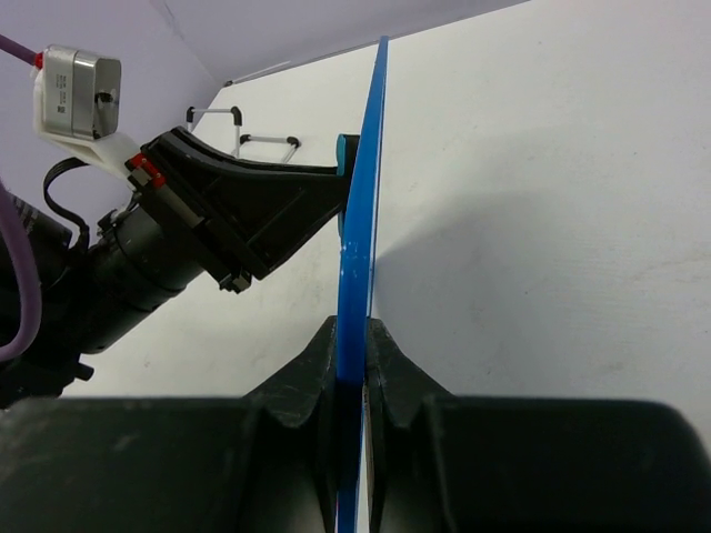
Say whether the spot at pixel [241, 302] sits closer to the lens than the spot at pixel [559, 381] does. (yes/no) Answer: no
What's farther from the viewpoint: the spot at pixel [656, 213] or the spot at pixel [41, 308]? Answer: The spot at pixel [656, 213] sits farther back.
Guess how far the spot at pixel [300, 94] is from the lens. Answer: The camera is 72.8 centimeters from the spot at pixel [300, 94].
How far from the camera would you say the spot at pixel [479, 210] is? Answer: 40.4 centimeters or so.
